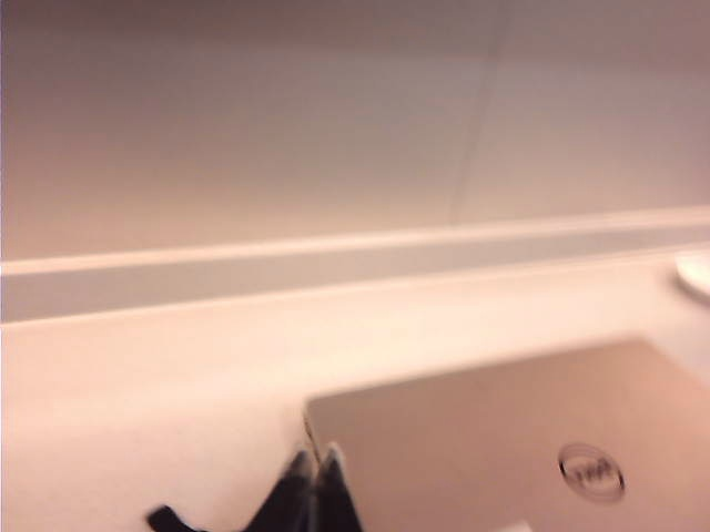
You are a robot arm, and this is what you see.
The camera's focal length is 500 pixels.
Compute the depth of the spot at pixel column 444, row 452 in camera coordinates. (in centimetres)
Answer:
32.9 centimetres
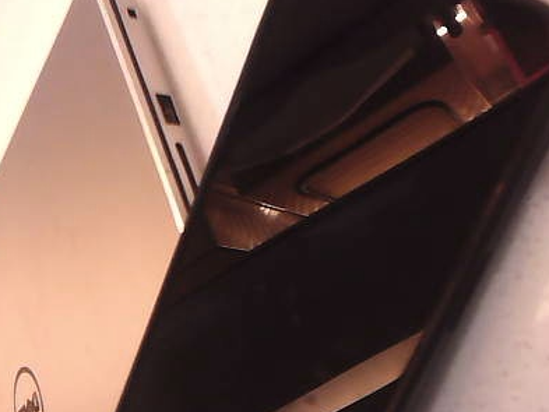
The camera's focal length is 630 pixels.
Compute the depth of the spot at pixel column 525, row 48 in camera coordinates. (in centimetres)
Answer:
11.9 centimetres
